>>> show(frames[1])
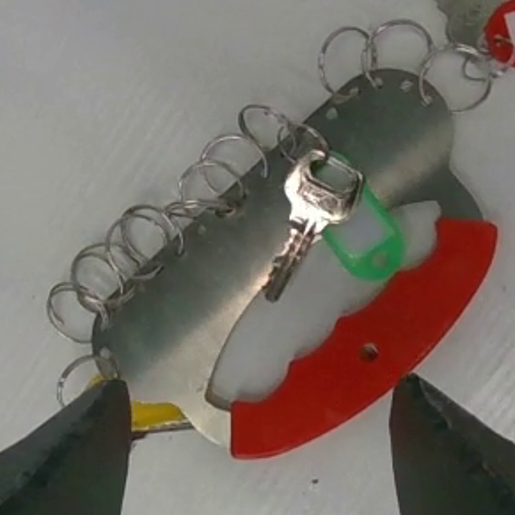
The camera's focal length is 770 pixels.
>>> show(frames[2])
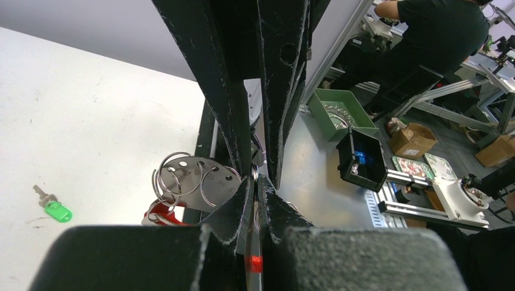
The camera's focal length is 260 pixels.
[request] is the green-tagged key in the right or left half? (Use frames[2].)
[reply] left
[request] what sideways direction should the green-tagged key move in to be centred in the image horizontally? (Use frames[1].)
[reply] left
